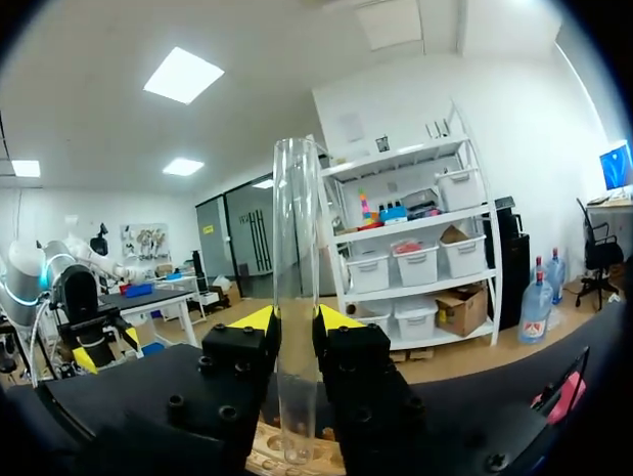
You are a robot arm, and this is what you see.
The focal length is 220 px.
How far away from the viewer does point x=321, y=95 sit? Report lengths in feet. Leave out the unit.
6.2
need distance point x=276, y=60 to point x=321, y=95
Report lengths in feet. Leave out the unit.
2.0
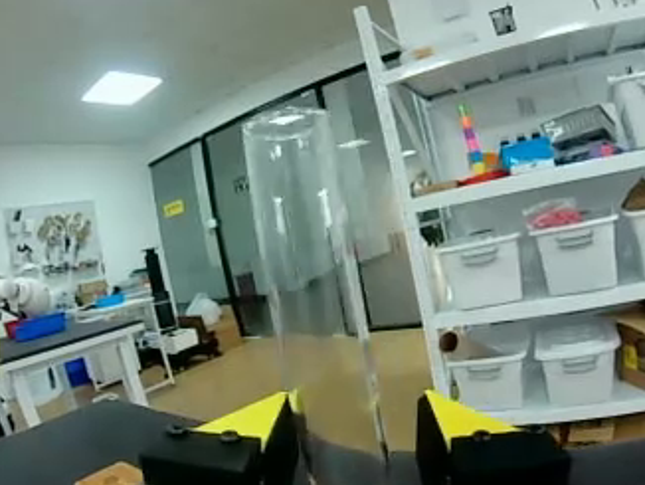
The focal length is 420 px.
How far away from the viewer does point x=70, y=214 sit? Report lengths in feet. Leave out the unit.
13.5
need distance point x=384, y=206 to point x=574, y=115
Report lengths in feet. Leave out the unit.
7.4
